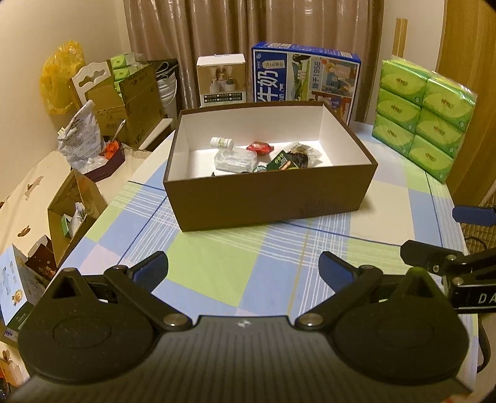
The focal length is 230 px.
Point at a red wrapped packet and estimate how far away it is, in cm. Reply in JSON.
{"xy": [259, 147], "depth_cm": 50.3}
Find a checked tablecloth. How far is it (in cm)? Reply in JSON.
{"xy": [235, 266], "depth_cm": 34.8}
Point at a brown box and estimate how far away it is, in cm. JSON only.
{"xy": [269, 198], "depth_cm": 35.6}
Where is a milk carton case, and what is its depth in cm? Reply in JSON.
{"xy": [305, 81], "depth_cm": 52.5}
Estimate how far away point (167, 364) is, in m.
0.041
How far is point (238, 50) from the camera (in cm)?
132.2
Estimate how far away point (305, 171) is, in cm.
32.3
